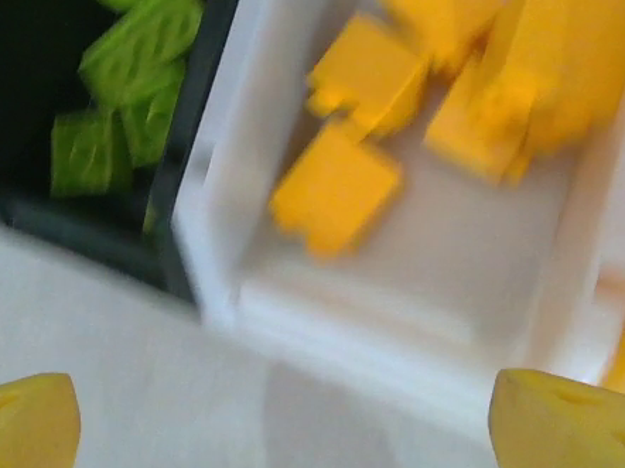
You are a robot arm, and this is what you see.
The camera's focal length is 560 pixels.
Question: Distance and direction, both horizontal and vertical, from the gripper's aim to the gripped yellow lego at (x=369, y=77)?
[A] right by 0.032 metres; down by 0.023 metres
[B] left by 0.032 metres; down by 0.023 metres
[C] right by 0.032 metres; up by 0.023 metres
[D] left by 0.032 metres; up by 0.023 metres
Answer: C

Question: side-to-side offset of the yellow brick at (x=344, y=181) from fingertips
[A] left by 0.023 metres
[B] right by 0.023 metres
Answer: B

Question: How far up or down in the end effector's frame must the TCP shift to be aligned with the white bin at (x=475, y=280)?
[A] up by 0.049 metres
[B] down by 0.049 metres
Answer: B

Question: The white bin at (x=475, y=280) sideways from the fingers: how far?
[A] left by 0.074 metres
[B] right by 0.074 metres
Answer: B

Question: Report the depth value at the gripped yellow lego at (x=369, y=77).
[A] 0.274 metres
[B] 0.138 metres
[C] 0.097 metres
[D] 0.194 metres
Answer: D

